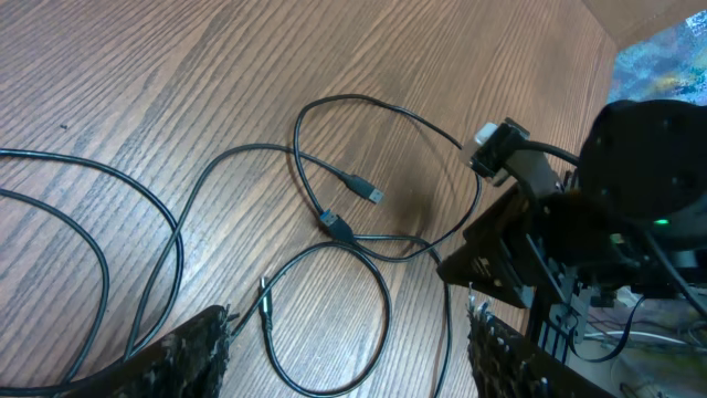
Sideways move to line up with the small plug @ (359, 186), please.
That's 0.005m to the right.
